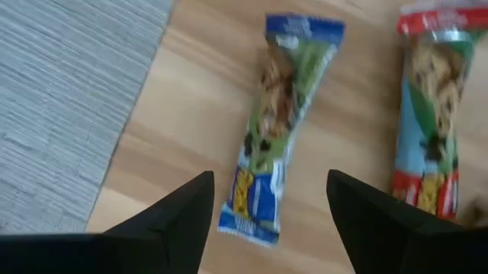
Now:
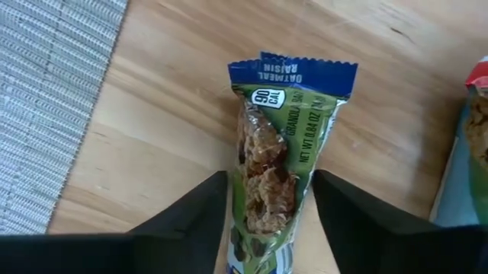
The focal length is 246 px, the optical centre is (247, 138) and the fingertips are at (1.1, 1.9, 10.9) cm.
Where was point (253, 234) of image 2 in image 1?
[261, 134]
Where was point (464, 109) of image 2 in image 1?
[406, 53]
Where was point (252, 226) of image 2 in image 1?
[262, 127]
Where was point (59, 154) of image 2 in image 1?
[126, 96]
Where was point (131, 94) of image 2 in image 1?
[179, 55]
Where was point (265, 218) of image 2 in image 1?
[272, 123]
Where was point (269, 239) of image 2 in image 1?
[273, 140]
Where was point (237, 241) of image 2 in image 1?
[248, 142]
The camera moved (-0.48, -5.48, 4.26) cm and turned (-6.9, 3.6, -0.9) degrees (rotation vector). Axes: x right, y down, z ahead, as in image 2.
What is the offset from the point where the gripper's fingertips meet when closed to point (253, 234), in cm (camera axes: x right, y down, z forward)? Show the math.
Match in image 1: (261, 134)
Lens distortion: small
Without the rotation = (261, 134) rotated by (6.9, -3.6, 0.9) degrees = (246, 104)
Parallax in y = 104 - 234 = -130 px
Pixels from centre = 104 - 138 = -34 px
Depth = (focal length × move down - pixels from centre × move ahead) / parallax = (246 × (-5.48) - (-34) × 4.26) / (-130) = (-1348.08 - (-144.84)) / (-130) = -1203.24 / (-130) = 9.3 cm
Right of the camera = (x - centre x) × depth / focal length = (253 - 247) × 9.3 / 246 = 0.2 cm
Down from the camera = (y - centre y) × depth / focal length = (234 - 138) × 9.3 / 246 = 3.6 cm
Offset = (right, down, depth) - fingertips = (0.2, 3.6, 9.3) - (1.1, 1.9, 10.9) = (-0.9, 1.7, -1.6) cm
Would closing now pinch that exact spot? maybe
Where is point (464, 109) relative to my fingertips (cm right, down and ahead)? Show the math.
Match in image 1: (406, 53)
Lens distortion: small
Without the rotation = (406, 53) rotated by (6.9, -3.6, 0.9) degrees = (394, 25)
Parallax in y = 25 - 109 = -84 px
Pixels from centre = 25 - 138 = -113 px
Depth = (focal length × move down - pixels from centre × move ahead) / parallax = (246 × (-5.48) - (-113) × 4.26) / (-84) = (-1348.08 - (-481.38)) / (-84) = -866.7 / (-84) = 10.3 cm
Right of the camera = (x - centre x) × depth / focal length = (464 - 247) × 10.3 / 246 = 9.1 cm
Down from the camera = (y - centre y) × depth / focal length = (109 - 138) × 10.3 / 246 = -1.2 cm
Offset = (right, down, depth) - fingertips = (9.1, -1.2, 10.3) - (1.1, 1.9, 10.9) = (8.0, -3.1, -0.6) cm
Would closing now pinch that exact spot? no
